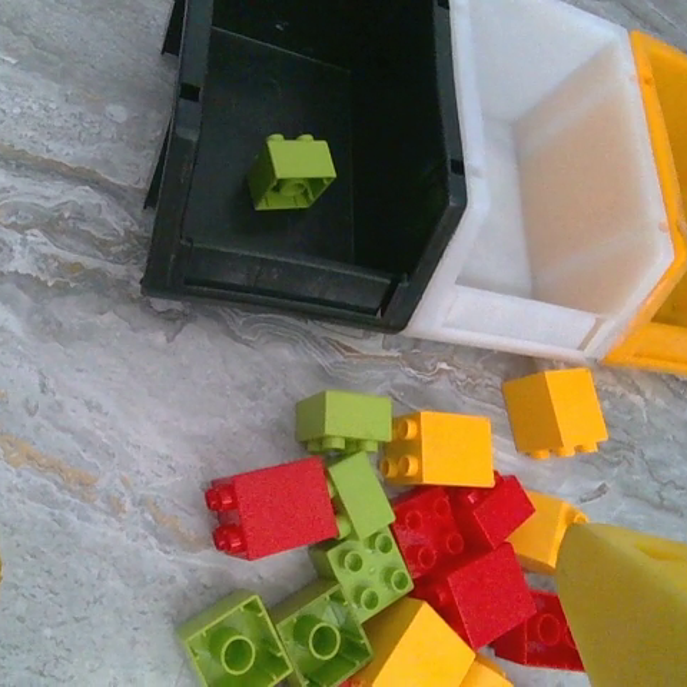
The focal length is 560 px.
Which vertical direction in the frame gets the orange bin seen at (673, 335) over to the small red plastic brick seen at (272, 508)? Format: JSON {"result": "down"}
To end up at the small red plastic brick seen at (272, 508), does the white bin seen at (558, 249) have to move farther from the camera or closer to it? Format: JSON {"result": "closer"}
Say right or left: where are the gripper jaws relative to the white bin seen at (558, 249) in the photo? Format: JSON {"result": "left"}
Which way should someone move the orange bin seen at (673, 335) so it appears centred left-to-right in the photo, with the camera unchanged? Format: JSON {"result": "left"}
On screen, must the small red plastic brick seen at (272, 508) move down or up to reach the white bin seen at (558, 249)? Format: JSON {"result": "up"}
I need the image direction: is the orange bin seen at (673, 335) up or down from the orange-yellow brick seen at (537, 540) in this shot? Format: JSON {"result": "up"}
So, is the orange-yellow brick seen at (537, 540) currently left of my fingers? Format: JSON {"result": false}
